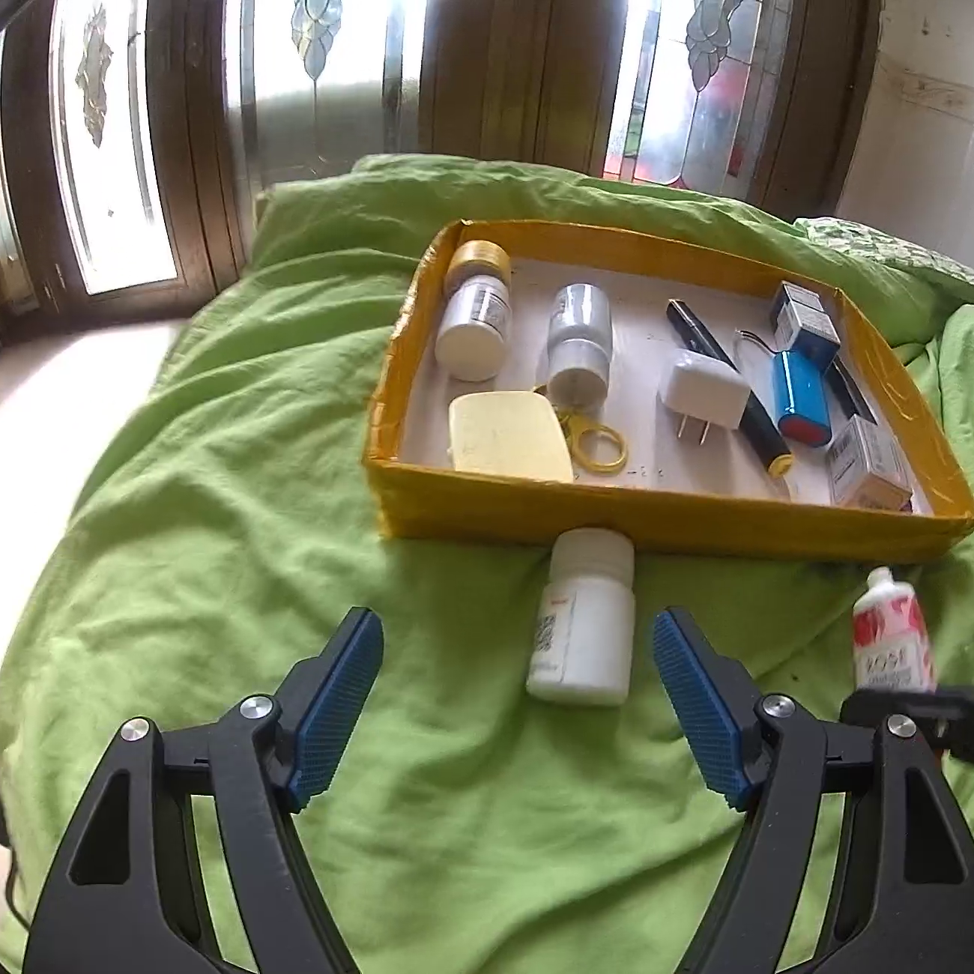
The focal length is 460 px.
I need the width of the white pill bottle at 587,603. Answer in centimetres. A rough figure will do.

3 cm.

Estimate the true distance between the shallow yellow cardboard tray at 425,502 and the green bedsheet at 487,826. Answer in centimetres. A rough figure will do.

11 cm.

